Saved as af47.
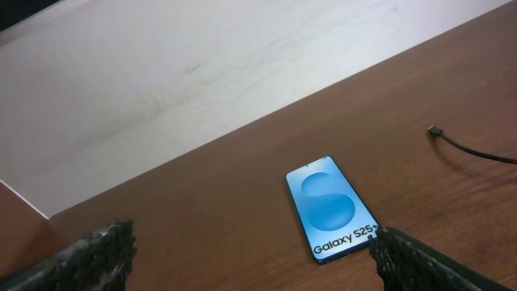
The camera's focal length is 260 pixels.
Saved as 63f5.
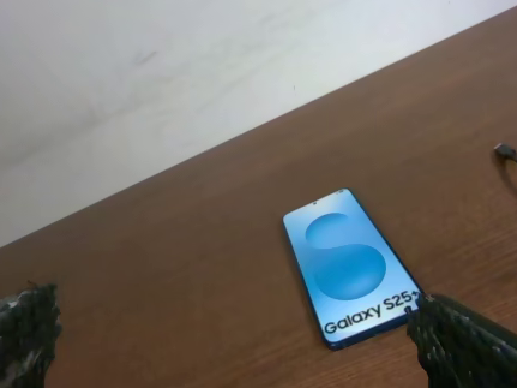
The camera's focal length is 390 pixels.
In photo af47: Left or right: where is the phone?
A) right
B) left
A
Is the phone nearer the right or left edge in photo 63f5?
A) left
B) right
B
